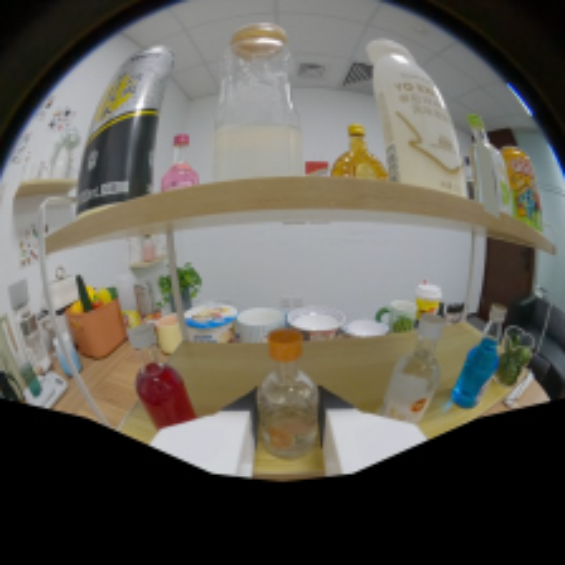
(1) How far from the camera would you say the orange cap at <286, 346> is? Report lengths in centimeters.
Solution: 10.4 centimeters
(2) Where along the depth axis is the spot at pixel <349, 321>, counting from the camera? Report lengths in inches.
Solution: 82.3 inches
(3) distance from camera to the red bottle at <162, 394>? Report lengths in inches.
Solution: 4.5 inches
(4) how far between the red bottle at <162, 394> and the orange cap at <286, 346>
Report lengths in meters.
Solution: 0.091 meters
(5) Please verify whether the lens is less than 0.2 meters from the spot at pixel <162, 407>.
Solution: yes
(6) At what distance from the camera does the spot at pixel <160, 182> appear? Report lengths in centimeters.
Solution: 137.2 centimeters
